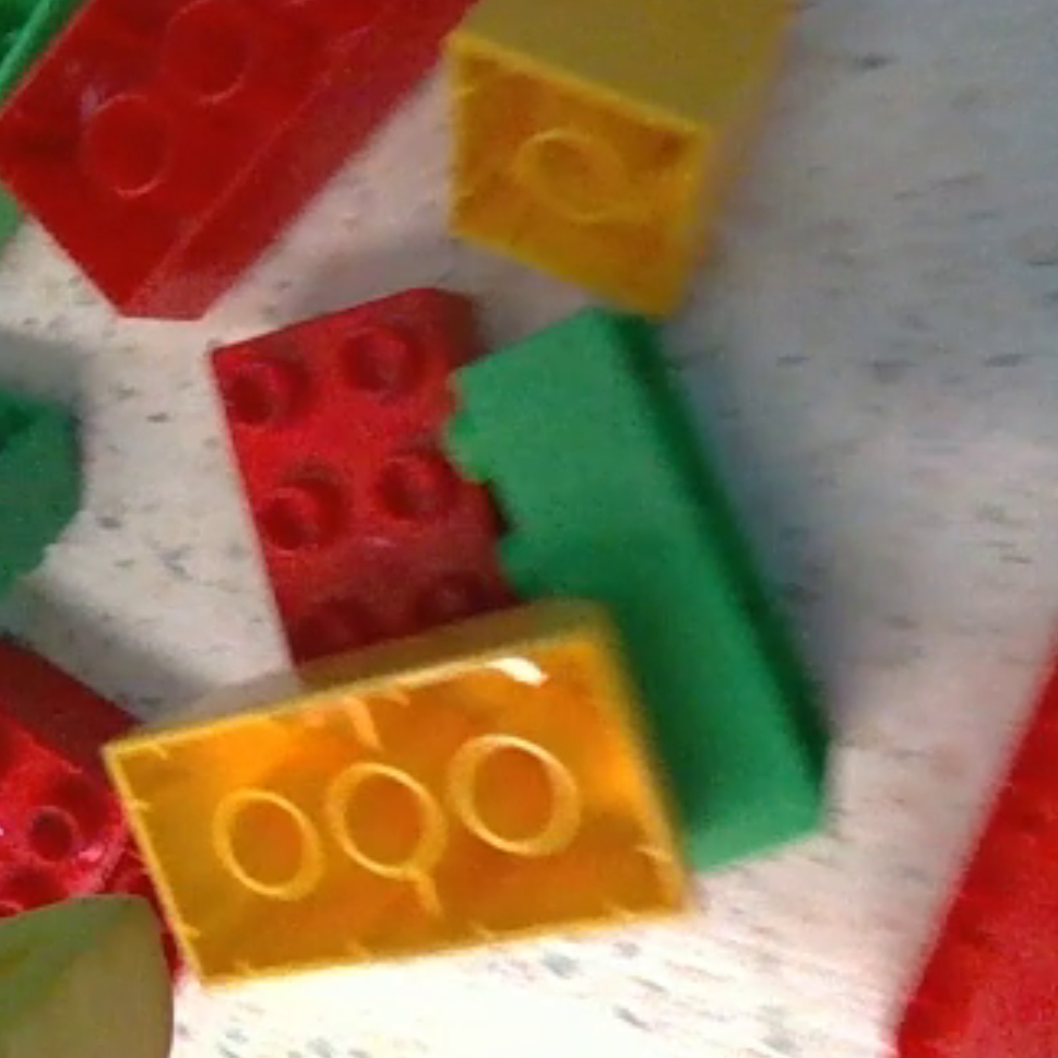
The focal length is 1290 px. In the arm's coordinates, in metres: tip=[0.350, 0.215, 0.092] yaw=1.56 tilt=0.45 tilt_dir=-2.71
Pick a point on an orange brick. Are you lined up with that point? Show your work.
Orange brick: at (397, 827)
Spot straight below the gripper: (690, 808)
Offset right in the picture ≈ -0.033 m
Offset up in the picture ≈ -0.004 m
Picture right, in the arm's axes = (cos(yaw), sin(yaw)) = (cos(1.56), sin(1.56)) = (0.011, 1.000)
Picture up, in the arm's axes = (-sin(yaw), cos(yaw)) = (-1.000, 0.011)
Move = offset right * picture right + offset up * picture up = -0.033 * (0.011, 1.000) + (-0.004) * (-1.000, 0.011) = (0.004, -0.033) m
New position = tip + move = (0.350, 0.215) + (0.004, -0.033) = (0.354, 0.182) m
Length of the move = sqrt(0.004^2 + (-0.033)^2) = 0.033 m
Lined up (within 0.02 m)? 0.033 >= 0.02, so no
